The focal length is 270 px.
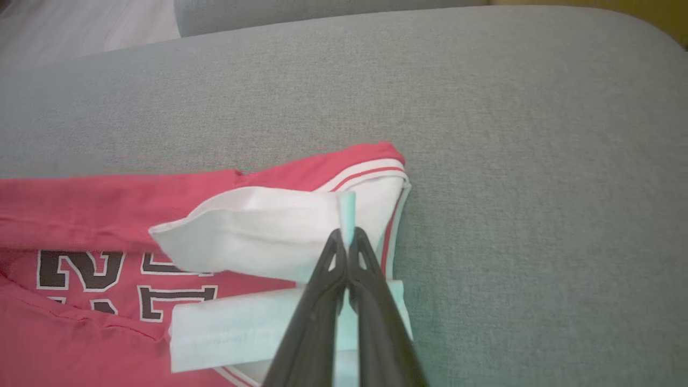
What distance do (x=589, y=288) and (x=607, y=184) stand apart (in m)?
0.08

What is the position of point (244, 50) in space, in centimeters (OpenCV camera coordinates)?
(-11.2, -18.7, 29.6)

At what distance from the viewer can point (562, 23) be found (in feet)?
0.86

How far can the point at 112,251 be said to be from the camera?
0.662 feet

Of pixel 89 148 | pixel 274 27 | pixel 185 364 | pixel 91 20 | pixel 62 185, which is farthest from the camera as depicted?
pixel 91 20

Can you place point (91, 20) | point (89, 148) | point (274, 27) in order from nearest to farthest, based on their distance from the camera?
1. point (89, 148)
2. point (274, 27)
3. point (91, 20)

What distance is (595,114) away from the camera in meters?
0.21

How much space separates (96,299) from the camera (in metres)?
0.19

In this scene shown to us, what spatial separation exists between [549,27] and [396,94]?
0.607 ft

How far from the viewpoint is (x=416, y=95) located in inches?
9.17

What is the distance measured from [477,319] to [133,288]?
9.43 inches

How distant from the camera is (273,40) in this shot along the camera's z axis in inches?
11.71

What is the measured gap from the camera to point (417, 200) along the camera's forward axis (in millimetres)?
194

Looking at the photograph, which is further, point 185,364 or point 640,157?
point 640,157

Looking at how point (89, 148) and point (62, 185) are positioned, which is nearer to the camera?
point (62, 185)

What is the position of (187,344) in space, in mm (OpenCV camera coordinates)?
(-87, 72, 145)

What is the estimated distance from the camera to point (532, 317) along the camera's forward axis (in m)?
0.16

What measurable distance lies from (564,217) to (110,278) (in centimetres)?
33.1

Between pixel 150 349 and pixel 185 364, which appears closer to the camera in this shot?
pixel 185 364

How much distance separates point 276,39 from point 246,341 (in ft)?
1.02

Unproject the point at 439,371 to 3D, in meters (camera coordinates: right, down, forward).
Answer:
(0.057, 0.093, 0.157)

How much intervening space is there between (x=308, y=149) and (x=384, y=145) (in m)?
0.07

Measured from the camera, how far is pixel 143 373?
0.17 meters
